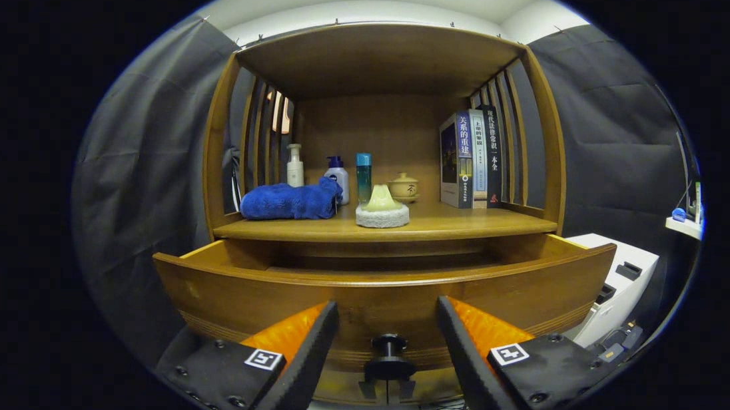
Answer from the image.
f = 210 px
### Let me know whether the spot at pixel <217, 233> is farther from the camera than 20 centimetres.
yes

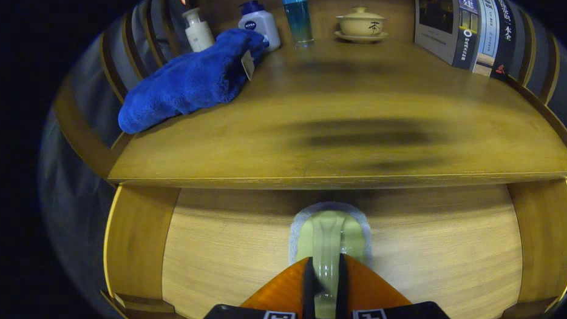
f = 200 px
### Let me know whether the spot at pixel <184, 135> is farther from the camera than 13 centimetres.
yes

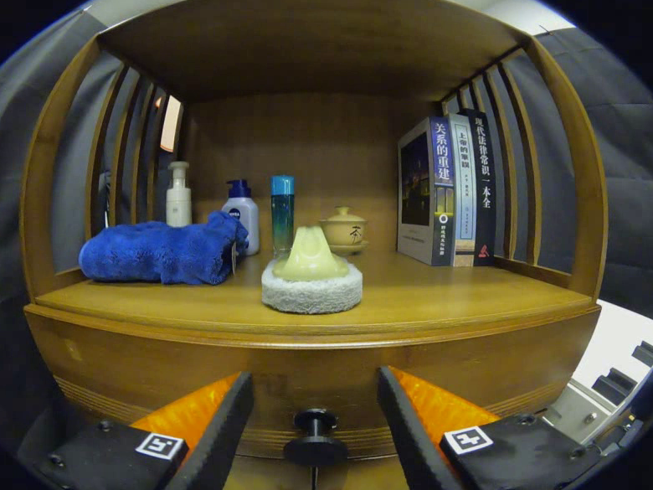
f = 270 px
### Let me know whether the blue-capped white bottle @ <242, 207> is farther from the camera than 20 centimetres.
yes

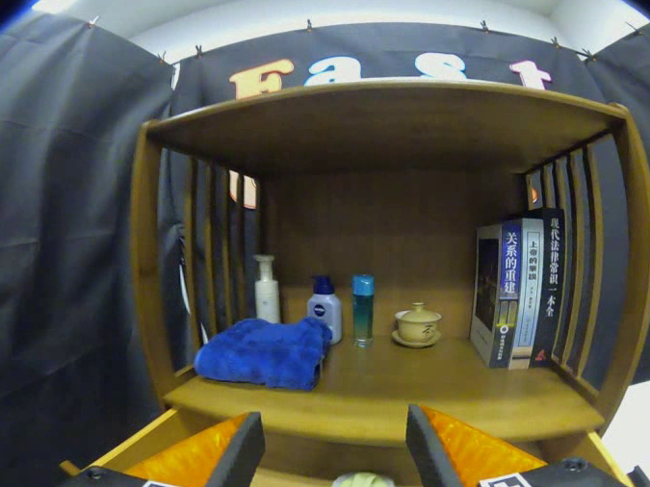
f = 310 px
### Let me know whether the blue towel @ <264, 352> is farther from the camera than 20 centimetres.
yes

